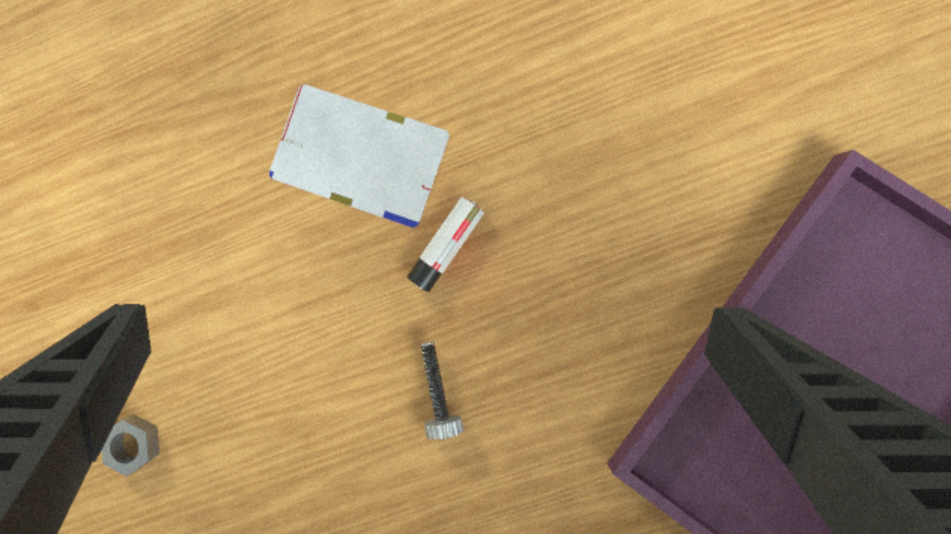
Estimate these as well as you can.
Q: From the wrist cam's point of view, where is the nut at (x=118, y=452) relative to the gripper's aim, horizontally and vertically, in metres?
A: That's 0.151 m to the left and 0.200 m down.
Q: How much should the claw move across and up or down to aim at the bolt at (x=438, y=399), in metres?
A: Go 0.020 m to the right and 0.156 m down.
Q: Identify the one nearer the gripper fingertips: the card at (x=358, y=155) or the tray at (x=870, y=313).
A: That would be the card.
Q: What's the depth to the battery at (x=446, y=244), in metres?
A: The depth is 0.361 m.
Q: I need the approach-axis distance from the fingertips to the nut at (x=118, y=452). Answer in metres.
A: Estimated 0.196 m.
